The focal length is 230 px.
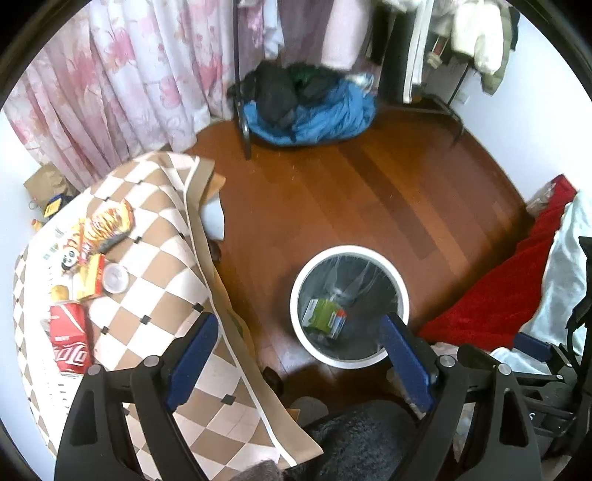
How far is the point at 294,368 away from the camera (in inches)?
24.08

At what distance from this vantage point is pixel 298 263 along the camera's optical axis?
74.2 cm

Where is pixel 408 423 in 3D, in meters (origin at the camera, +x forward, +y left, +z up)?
(0.211, -0.148, -0.229)

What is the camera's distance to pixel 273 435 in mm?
212

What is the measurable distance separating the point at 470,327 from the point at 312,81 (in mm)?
941

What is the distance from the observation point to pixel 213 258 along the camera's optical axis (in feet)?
2.322

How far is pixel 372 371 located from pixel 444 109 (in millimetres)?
1691

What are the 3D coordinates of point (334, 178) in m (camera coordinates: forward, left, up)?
(0.890, -0.153, 0.301)

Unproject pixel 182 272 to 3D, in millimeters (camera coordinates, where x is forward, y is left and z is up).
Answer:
(269, 151, -27)

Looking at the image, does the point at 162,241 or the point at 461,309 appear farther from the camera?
the point at 461,309

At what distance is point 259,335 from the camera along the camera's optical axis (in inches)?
25.39

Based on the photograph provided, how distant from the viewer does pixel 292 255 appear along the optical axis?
0.752m

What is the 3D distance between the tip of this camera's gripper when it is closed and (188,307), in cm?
18.2

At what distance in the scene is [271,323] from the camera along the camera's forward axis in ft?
2.171

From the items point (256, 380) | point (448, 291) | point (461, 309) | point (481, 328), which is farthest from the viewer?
point (448, 291)

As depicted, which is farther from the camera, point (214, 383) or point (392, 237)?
point (392, 237)

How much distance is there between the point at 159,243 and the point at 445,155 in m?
1.417

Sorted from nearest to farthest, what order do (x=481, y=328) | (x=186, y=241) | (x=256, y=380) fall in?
(x=256, y=380) → (x=186, y=241) → (x=481, y=328)

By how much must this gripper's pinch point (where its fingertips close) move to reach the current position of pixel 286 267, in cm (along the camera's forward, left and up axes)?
(60.3, 3.4, -1.7)

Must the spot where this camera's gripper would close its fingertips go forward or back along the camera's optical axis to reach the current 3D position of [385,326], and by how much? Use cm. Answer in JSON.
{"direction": "back", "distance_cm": 2.7}

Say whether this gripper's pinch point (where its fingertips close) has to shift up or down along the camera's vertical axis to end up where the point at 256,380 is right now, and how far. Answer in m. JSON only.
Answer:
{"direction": "down", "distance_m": 0.138}

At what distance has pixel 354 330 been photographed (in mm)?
591

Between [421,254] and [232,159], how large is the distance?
2.875 feet

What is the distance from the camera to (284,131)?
31.47 inches

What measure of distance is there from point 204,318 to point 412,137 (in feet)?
4.501

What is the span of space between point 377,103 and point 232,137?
0.739 meters

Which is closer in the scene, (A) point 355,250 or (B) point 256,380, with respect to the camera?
(B) point 256,380
